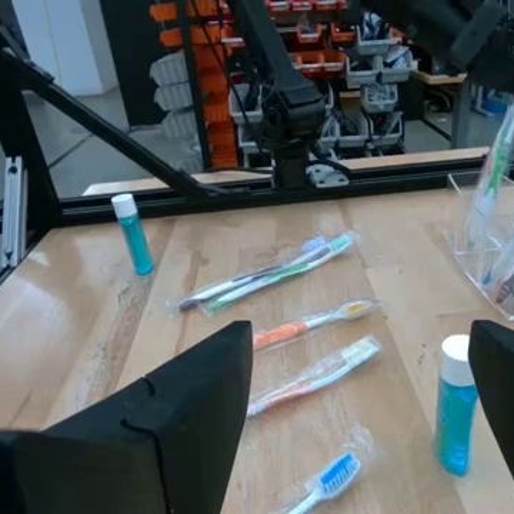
whats the distance to the toothbrush at 337,476 from the gripper fingers
Answer in meters. Return JSON.

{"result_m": 0.211}

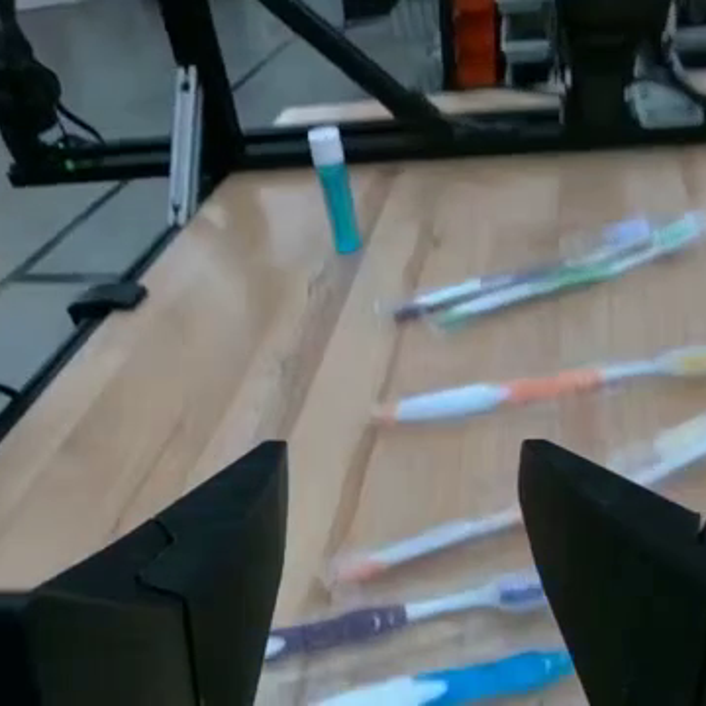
whats the distance to the small teal bottle at 324,136 from the gripper fingers
Answer in meters. Return JSON.

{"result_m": 0.378}

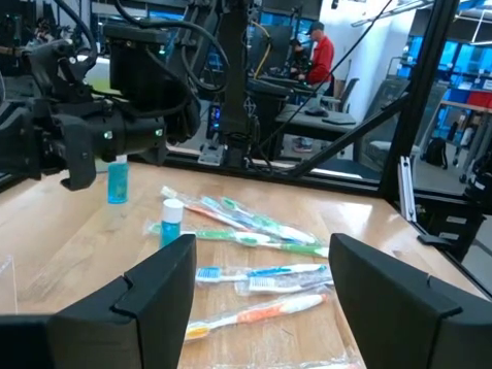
whats the distance to the toothbrush at 300,303 from the gripper fingers
Answer in meters. Return JSON.

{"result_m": 0.291}

